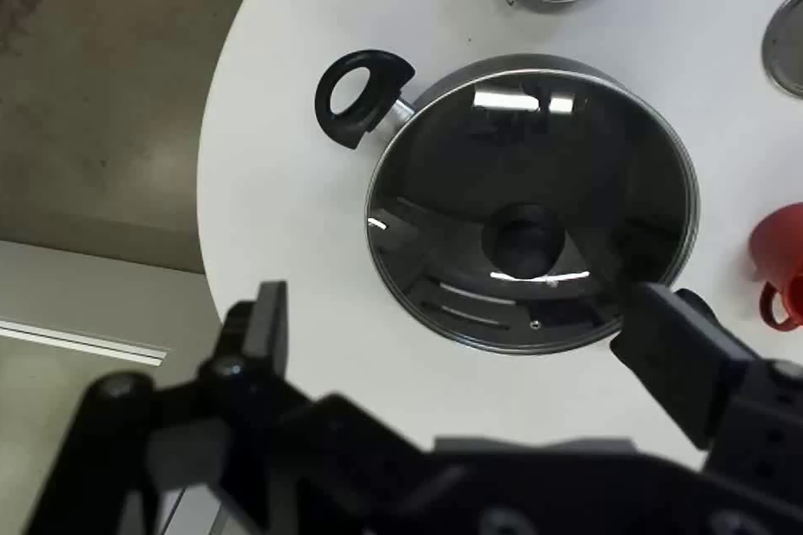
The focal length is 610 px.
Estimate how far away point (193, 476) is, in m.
0.12
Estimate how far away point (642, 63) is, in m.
0.53
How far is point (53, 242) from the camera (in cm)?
184.8
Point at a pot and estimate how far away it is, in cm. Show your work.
Pixel: (521, 176)
Edge pixels: (501, 352), (509, 55)
Span in pixels = √((509 - 501)² + (352 - 55)²) = 297 px
Real span ≈ 26.0 cm
Distance = focal length · real span / span in pixels = 610 · 26.0 / 297 = 53.4 cm
